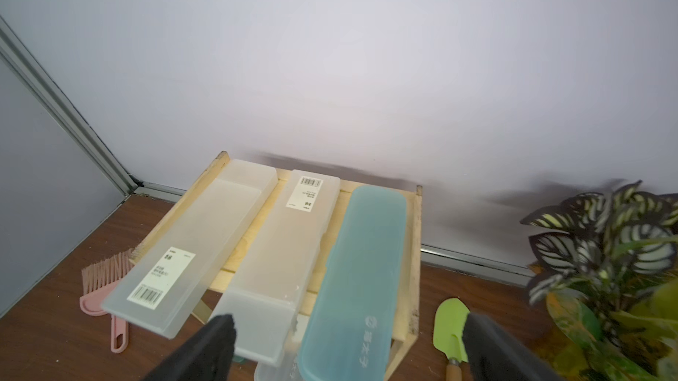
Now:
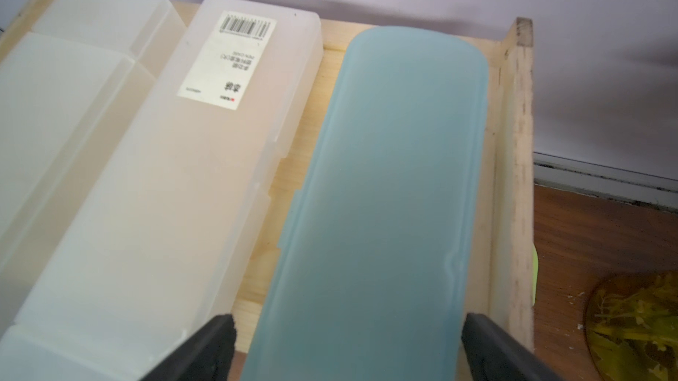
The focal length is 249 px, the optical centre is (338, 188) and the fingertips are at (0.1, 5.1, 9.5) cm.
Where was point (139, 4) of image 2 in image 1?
[264, 170]
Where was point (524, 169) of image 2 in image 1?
[417, 242]
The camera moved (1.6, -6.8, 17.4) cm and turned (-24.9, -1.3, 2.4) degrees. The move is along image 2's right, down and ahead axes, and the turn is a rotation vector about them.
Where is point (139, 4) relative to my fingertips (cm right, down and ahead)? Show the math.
In image 1: (264, 170)
Lens distortion: small
Without the rotation = (264, 170) rotated by (24.9, 1.3, -2.4) degrees = (257, 54)
Disparity in x = 257 − 139 = 118 px
Pixels from centre = 257 − 338 = -81 px
Depth = (focal length × move right − pixels from centre × move ahead) / disparity = (249 × 1.6 − (-81) × 17.4) / 118 = (398.4 − (-1409.4)) / 118 = 1807.8 / 118 = 15.3 cm
Right of the camera ≈ -12.4 cm
Down from the camera ≈ -10.6 cm
Offset = (right, down, depth) − fingertips = (-12.4, -10.6, 15.3) − (0.1, 5.1, 9.5) = (-12.5, -15.7, 5.8) cm
Would the fingertips close on that exact spot? no
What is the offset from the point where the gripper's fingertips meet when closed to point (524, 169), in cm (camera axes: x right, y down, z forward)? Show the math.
In image 1: (417, 242)
Lens distortion: small
Without the rotation = (417, 242) rotated by (24.9, 1.3, -2.4) degrees = (424, 128)
Disparity in x = 424 − 524 = -100 px
Pixels from centre = 424 − 338 = 86 px
Depth = (focal length × move right − pixels from centre × move ahead) / disparity = (249 × 1.6 − 86 × 17.4) / (-100) = (398.4 − 1496.4) / (-100) = -1098 / (-100) = 11.0 cm
Right of the camera = (x − centre x) × depth / focal length = (524 − 338) × 11.0 / 249 = 8.2 cm
Down from the camera = (y − centre y) × depth / focal length = (169 − 188) × 11.0 / 249 = -0.8 cm
Offset = (right, down, depth) − fingertips = (8.2, -0.8, 11.0) − (0.1, 5.1, 9.5) = (8.1, -5.9, 1.5) cm
Would the fingertips close on that exact spot? no
